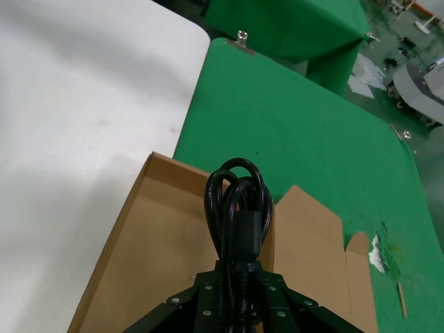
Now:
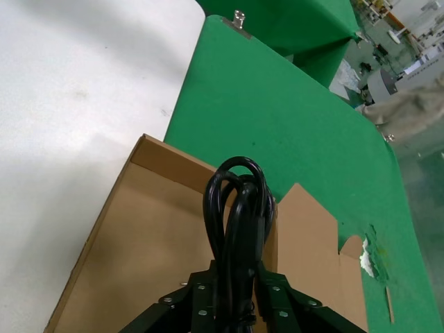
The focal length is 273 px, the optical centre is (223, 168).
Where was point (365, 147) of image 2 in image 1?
[376, 147]
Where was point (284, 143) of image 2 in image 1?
[287, 150]
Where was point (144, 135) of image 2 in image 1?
[153, 153]
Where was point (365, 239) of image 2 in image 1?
[375, 236]
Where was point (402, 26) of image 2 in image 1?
[431, 15]
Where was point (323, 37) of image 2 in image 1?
[333, 41]
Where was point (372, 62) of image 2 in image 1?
[398, 57]
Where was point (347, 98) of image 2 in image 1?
[372, 97]
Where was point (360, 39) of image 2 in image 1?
[371, 39]
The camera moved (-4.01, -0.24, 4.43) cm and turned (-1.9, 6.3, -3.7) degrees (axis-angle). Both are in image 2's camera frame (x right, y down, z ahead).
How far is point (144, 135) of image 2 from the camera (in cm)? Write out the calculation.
In image 1: (153, 153)
Lens distortion: small
With the camera's turn undone = (153, 153) rotated by (1.9, -6.3, 3.7) degrees = (121, 138)
Parallax in x = 121 - 144 = -23 px
Pixels from centre = 121 - 223 = -102 px
Depth = (focal length * move right - pixels from centre * move ahead) / parallax = (273 * (-4.01) - (-102) * 4.43) / (-23) = (-1094.73 - (-451.86)) / (-23) = -642.87 / (-23) = 28.0 cm
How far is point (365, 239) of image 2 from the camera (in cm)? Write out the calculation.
In image 1: (375, 236)
Lens distortion: small
With the camera's turn undone = (375, 236) rotated by (1.9, -6.3, 3.7) degrees = (333, 231)
Parallax in x = 333 - 365 = -32 px
Pixels from centre = 333 - 223 = 110 px
Depth = (focal length * move right - pixels from centre * move ahead) / parallax = (273 * (-4.01) - 110 * 4.43) / (-32) = (-1094.73 - 487.3) / (-32) = -1582.03 / (-32) = 49.4 cm
